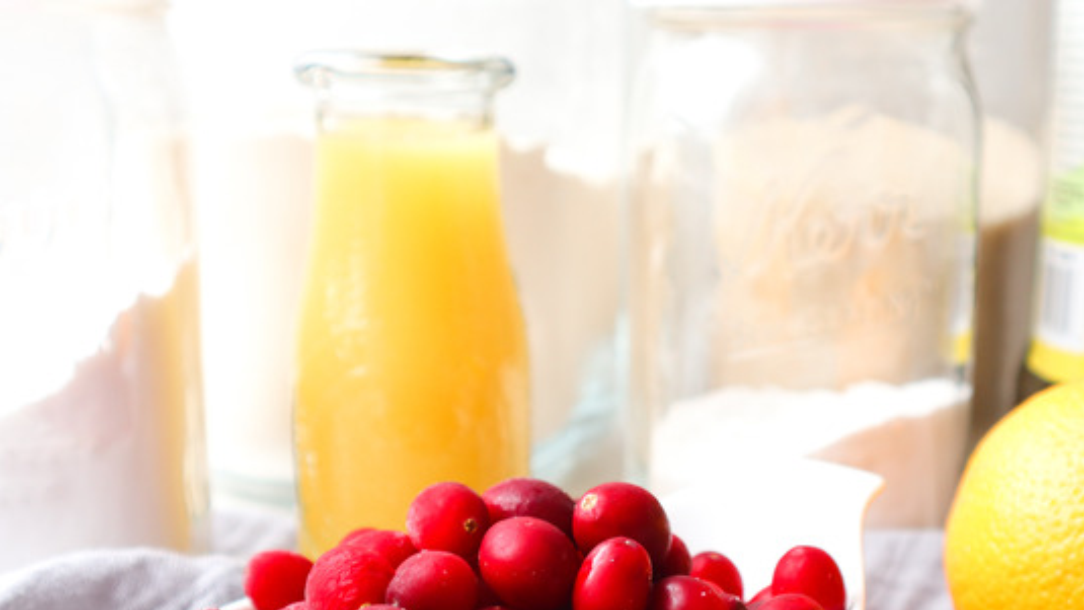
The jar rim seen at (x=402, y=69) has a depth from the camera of 0.547 m.
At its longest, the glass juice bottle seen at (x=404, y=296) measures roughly 0.120 m.
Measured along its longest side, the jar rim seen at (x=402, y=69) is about 0.054 m.
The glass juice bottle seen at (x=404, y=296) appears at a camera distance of 0.571 m.
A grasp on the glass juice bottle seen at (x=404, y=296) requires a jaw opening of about 0.054 m.
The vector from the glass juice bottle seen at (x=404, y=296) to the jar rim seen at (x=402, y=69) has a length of 0.059 m.
